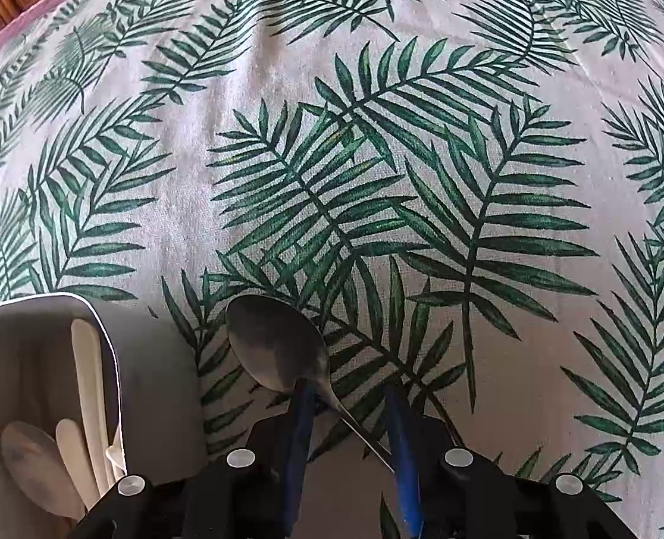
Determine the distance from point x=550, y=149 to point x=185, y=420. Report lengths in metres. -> Roughly 0.196 metres.
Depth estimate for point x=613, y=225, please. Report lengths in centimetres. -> I'd estimate 13.4 centimetres.
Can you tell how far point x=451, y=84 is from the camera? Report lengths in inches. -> Somewhere near 6.4 inches.
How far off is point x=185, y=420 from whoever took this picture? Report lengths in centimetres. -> It's roughly 11.5 centimetres from the lens.
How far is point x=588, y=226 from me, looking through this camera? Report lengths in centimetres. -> 13.6 centimetres or so.
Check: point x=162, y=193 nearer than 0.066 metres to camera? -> Nope
